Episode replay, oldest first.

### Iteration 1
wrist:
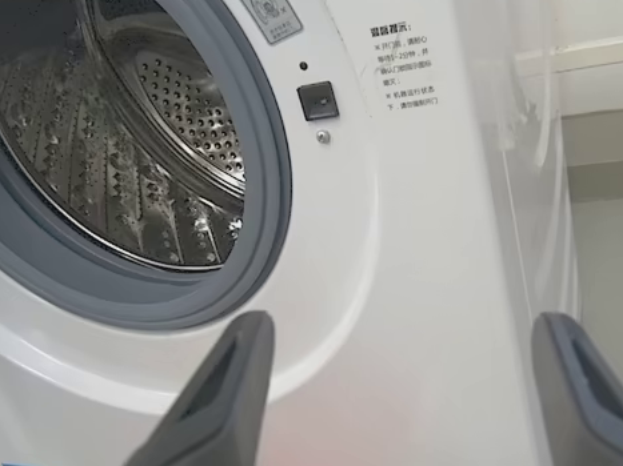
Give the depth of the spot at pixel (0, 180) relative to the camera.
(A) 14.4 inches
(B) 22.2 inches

(B) 22.2 inches


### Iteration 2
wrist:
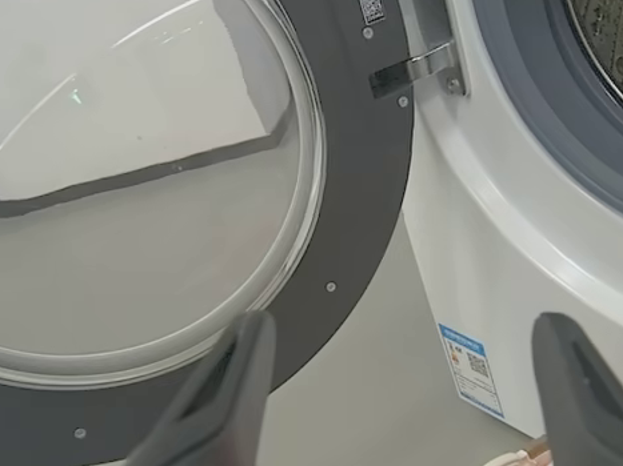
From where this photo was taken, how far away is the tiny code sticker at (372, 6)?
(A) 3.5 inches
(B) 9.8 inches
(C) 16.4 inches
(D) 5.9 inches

(C) 16.4 inches

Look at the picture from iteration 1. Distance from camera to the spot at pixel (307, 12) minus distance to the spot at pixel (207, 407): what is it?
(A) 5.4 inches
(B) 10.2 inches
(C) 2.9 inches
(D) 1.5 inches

(B) 10.2 inches

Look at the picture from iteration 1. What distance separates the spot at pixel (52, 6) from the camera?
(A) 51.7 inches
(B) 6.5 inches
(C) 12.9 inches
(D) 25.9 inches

(D) 25.9 inches


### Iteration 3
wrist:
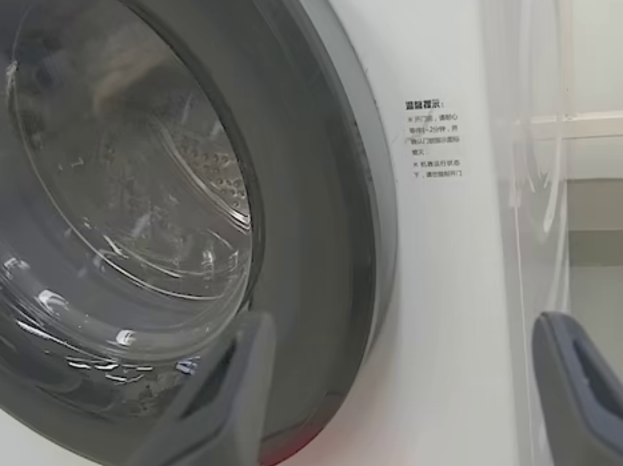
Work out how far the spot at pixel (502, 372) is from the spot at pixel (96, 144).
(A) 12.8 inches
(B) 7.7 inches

(A) 12.8 inches

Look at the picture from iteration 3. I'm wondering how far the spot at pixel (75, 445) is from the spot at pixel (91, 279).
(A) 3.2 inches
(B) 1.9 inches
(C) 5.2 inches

(C) 5.2 inches

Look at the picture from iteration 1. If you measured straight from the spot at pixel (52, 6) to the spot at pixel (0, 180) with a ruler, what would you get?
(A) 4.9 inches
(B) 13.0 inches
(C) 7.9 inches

(C) 7.9 inches

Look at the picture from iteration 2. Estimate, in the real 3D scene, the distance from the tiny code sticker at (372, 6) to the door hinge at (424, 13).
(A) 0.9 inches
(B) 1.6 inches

(B) 1.6 inches

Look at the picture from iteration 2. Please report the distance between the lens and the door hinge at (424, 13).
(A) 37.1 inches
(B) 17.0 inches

(B) 17.0 inches

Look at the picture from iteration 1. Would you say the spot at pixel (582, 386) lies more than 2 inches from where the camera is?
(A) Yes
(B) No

(A) Yes

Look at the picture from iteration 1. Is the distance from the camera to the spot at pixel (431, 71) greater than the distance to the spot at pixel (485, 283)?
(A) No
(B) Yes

(A) No

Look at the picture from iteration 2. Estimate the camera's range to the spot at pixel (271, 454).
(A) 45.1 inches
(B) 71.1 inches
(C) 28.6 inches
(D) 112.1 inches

(C) 28.6 inches

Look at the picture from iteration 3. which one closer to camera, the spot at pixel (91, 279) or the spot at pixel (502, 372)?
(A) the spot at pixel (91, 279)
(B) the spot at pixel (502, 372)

(B) the spot at pixel (502, 372)

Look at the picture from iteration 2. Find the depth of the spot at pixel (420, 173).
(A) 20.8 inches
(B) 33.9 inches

(A) 20.8 inches

